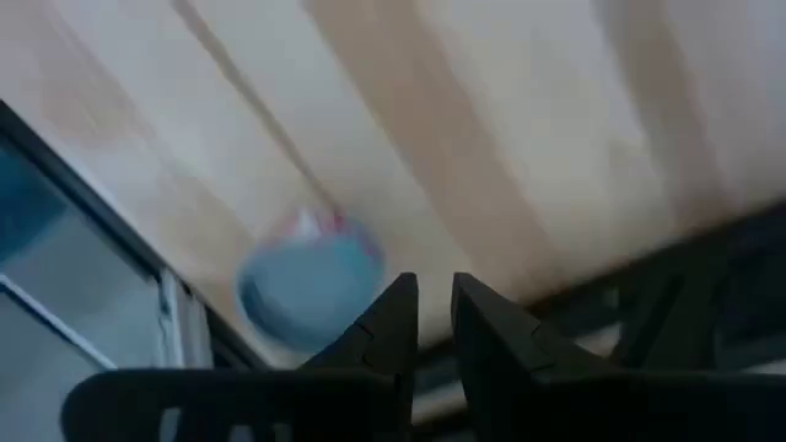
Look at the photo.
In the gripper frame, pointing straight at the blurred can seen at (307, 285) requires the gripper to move down.
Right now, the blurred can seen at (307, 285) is 5 in from the gripper tips.
